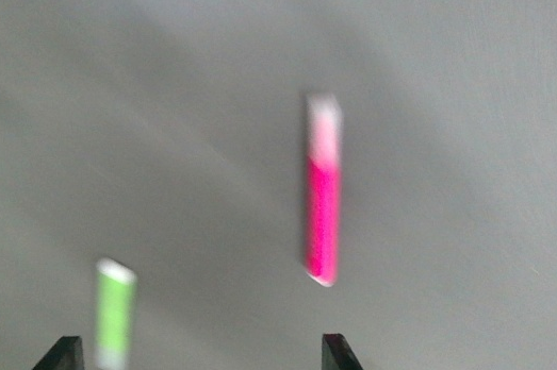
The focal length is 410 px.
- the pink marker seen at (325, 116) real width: 2.0 centimeters.
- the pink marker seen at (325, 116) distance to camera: 23.9 centimeters.
